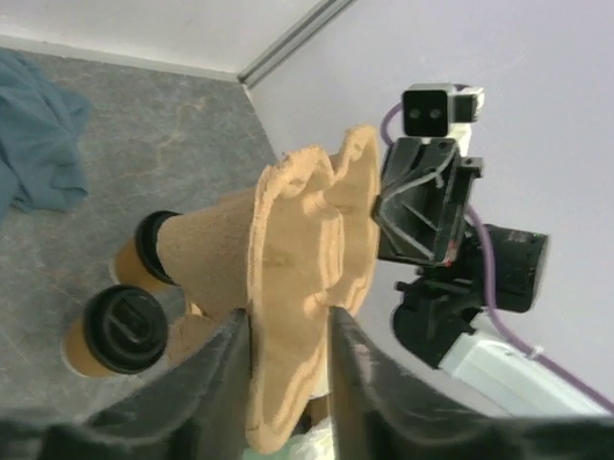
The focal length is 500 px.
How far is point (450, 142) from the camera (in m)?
0.390
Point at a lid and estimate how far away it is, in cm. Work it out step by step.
Location: (127, 328)
Edge pixels: (112, 287), (139, 370)
Size in pixels = √((139 − 112)² + (370 − 287)²) = 87 px
True size ≈ 8.5 cm
Depth = focal length × true size ÷ size in pixels = 500 × 8.5 ÷ 87 = 48.9 cm
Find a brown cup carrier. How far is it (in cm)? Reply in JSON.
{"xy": [308, 245], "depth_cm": 22.1}
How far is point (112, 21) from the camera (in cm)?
68.9
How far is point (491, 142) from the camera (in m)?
0.751
